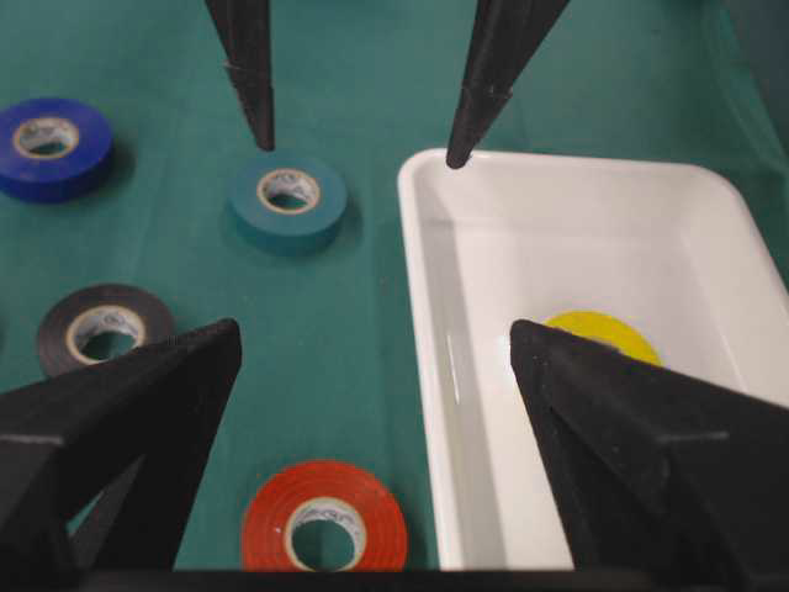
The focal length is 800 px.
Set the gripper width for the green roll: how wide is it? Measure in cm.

6.5 cm

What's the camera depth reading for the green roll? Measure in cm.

48.6 cm

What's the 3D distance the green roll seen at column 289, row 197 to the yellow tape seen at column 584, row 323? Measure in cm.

19.0 cm

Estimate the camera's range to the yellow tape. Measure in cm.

44.4 cm

